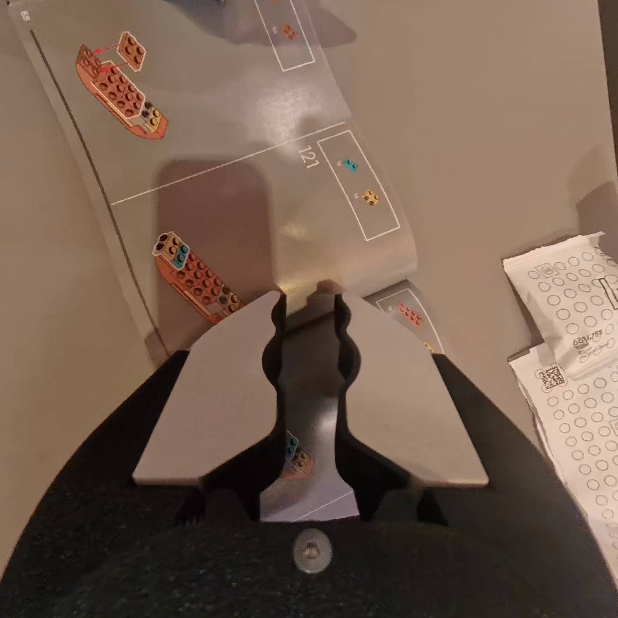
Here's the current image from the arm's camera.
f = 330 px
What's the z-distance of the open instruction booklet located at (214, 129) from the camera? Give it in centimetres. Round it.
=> 16 cm
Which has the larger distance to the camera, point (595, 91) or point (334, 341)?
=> Point (595, 91)
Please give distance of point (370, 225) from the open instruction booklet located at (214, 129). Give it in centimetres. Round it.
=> 9 cm
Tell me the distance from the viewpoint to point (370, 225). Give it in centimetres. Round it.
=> 17 cm
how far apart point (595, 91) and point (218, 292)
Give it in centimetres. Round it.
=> 25 cm
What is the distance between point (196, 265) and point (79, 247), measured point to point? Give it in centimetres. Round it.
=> 5 cm
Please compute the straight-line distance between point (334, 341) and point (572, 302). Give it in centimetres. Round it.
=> 13 cm
